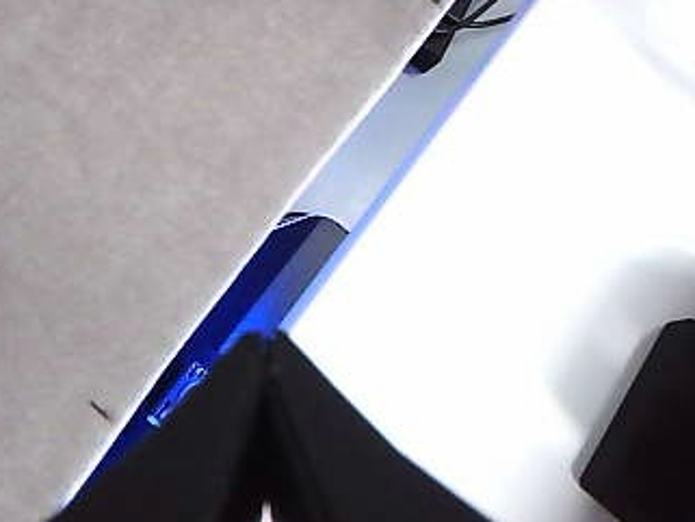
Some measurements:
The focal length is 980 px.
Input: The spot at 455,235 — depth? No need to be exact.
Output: It's 405 mm away.
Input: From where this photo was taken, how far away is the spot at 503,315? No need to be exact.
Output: Maybe 407 mm.
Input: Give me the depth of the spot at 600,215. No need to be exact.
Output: Somewhere near 436 mm.
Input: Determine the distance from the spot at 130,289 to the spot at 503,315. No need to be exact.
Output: Straight line: 153 mm.
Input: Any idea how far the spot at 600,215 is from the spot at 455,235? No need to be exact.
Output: Approximately 73 mm.
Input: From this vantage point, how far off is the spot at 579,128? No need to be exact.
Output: That's 440 mm.
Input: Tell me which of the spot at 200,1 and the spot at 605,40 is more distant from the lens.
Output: The spot at 605,40 is deeper.
